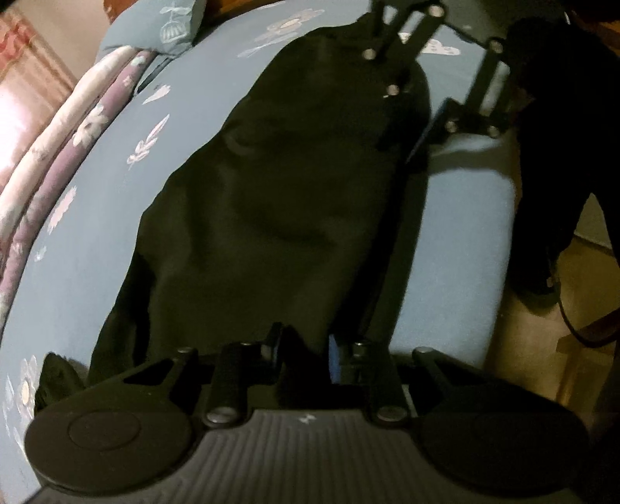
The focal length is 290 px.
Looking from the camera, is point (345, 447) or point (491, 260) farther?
point (491, 260)

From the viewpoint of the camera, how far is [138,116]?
56.1 cm

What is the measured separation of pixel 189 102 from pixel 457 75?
0.45 metres

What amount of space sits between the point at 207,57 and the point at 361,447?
2.680 feet

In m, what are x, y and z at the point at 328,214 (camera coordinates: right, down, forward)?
(0.014, -0.029, 0.195)

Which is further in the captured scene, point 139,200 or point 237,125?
point 139,200

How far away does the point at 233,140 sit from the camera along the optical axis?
0.27 metres

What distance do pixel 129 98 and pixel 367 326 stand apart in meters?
1.06

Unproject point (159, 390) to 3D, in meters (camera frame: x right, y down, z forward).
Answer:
(-0.039, 0.035, 0.063)

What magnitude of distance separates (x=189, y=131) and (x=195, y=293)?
0.29 metres

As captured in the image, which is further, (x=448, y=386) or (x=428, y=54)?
(x=428, y=54)

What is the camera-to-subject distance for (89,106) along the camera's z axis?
2.140 ft

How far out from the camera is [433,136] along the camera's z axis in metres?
0.16

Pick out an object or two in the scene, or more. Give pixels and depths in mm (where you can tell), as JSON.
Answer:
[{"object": "bed", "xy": [465, 240], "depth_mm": 164}, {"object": "garment", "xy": [279, 202], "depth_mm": 213}, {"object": "rolled quilt", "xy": [61, 157]}]

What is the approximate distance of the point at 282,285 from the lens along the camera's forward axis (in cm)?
18.4

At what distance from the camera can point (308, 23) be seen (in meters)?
0.45

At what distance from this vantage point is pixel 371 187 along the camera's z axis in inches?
7.61

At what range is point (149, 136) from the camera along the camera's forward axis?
446 millimetres
